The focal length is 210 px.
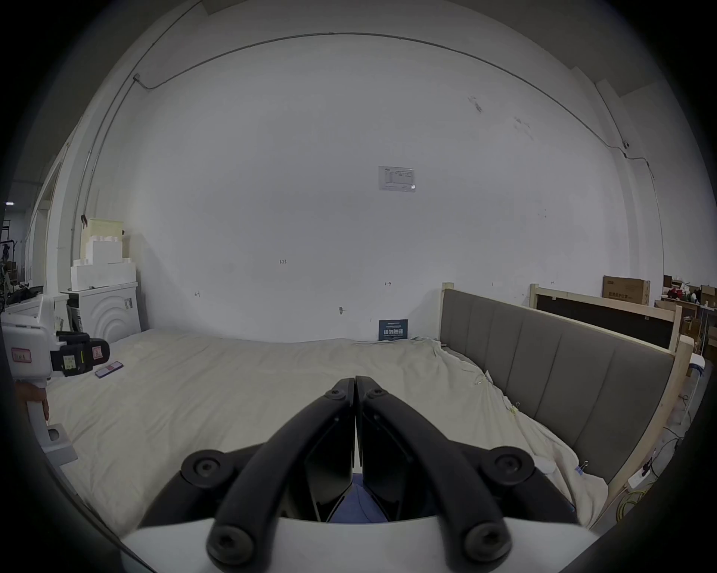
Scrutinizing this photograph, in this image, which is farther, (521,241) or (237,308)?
(521,241)

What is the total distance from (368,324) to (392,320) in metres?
0.144

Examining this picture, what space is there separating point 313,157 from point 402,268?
878mm

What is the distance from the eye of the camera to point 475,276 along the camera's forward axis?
1.266 metres

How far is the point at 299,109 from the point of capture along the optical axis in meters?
1.076

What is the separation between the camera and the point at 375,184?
1173 millimetres

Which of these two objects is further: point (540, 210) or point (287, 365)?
point (540, 210)

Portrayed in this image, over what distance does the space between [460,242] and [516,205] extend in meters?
0.635

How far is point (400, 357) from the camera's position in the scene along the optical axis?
0.931 metres

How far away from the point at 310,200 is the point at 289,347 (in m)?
0.840

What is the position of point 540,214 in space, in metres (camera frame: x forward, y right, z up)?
(1.256, 1.489, 0.595)

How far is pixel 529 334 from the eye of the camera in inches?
18.82

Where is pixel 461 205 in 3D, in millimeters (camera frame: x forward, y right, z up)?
(1217, 666, 533)

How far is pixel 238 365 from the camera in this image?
80.3 cm

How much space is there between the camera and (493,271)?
1.271 m

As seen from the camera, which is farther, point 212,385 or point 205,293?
point 205,293

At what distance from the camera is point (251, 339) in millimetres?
1198

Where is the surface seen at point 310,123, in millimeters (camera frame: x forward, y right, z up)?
(1096, -319, 1073)

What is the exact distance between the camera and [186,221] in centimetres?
110.3

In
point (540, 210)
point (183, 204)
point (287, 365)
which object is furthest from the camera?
point (540, 210)

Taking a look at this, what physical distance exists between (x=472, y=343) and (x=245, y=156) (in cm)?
166.1

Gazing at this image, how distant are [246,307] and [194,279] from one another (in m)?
0.452

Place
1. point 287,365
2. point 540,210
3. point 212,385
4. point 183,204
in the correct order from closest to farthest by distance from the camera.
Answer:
point 212,385
point 287,365
point 183,204
point 540,210
